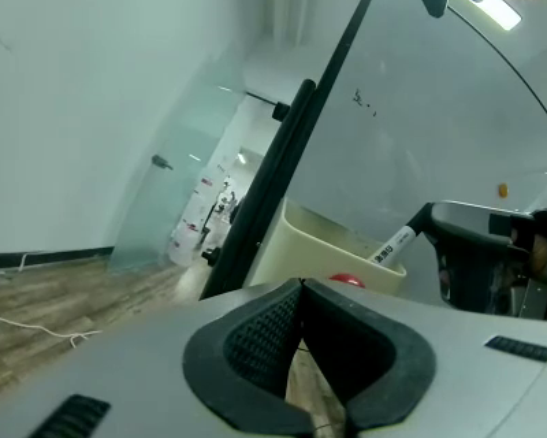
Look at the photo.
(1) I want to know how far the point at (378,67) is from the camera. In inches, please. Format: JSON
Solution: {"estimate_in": 10.1}
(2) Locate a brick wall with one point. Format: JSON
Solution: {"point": null}
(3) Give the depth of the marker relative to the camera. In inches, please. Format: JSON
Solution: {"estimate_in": 6.7}
